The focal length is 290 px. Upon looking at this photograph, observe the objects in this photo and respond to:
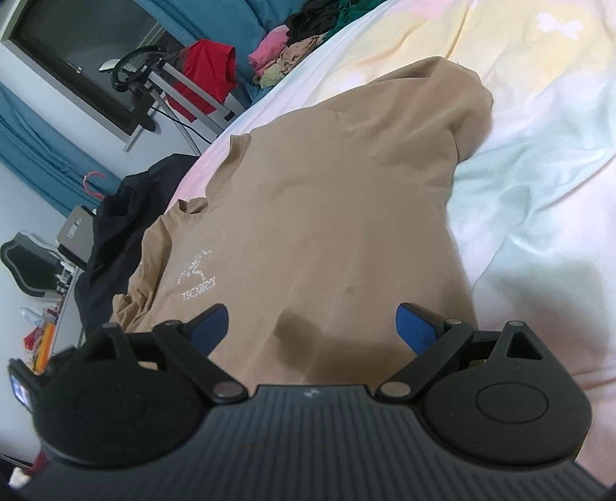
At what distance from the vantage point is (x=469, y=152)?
0.179 meters

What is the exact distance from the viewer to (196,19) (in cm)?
103.1

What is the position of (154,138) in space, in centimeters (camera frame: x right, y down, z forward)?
(-101.9, -66.4, 155.7)

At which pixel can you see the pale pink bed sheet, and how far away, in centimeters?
(539, 162), 13.5 centimeters

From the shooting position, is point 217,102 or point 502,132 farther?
point 217,102

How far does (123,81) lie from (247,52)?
2.348 feet

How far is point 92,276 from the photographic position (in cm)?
48.8

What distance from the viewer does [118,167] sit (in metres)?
1.607

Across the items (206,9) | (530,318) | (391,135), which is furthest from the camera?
(206,9)

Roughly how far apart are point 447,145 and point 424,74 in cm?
9.1

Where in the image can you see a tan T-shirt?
(319, 216)

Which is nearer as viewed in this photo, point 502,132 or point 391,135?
point 502,132

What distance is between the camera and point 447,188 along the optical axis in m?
0.174

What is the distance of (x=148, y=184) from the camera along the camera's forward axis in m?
0.542

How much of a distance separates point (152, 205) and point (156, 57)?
83.7 cm

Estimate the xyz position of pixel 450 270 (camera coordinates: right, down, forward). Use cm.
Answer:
(7.7, 1.6, 14.7)

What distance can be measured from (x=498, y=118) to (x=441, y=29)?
202 millimetres

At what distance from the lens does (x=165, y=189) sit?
0.561 meters

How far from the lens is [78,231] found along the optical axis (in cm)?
113.4
